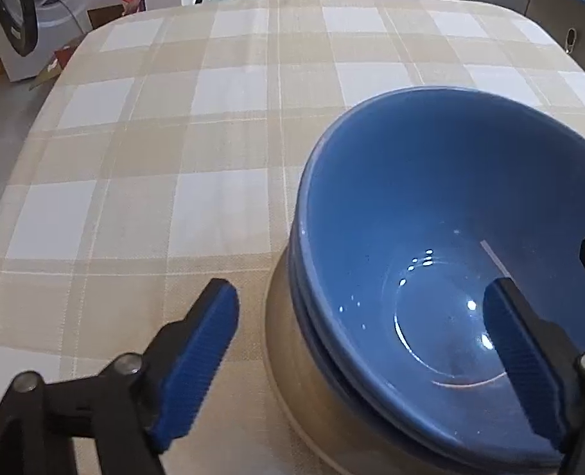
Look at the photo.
Query: What is the distance between point 130,356 and point 96,241, measured point to point in millimetres? Number only.
Result: 220
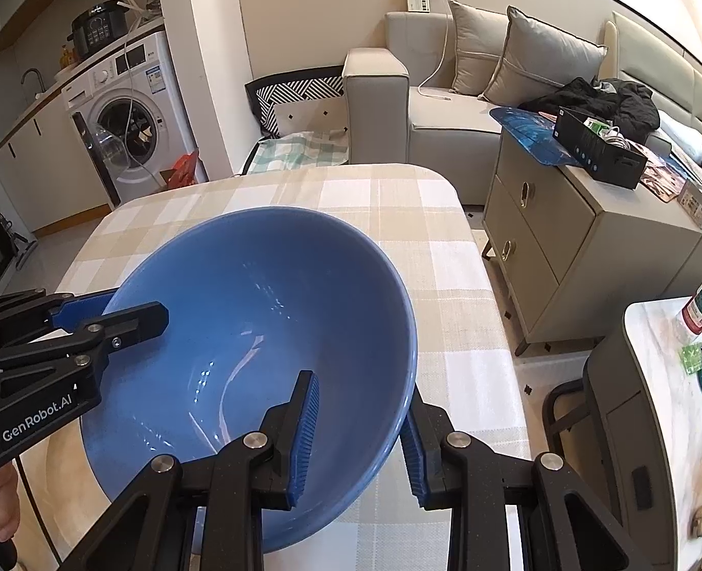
Query: What is the distance between point 309,305 and point 393,295, measured point to point in millimetres? Number only.
Result: 65
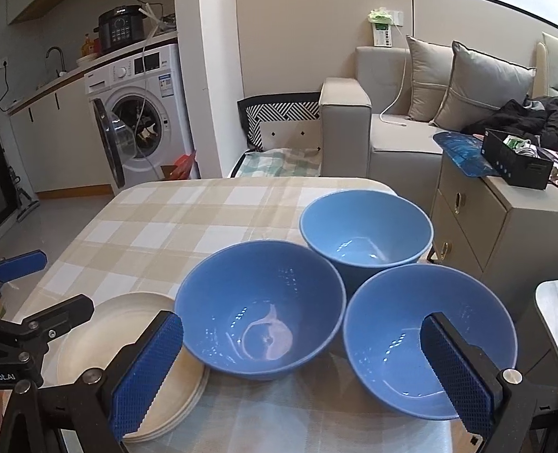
Query: What is the distance between point 172,218 and point 247,409, measured point to point in millimetres? Number only.
Result: 416
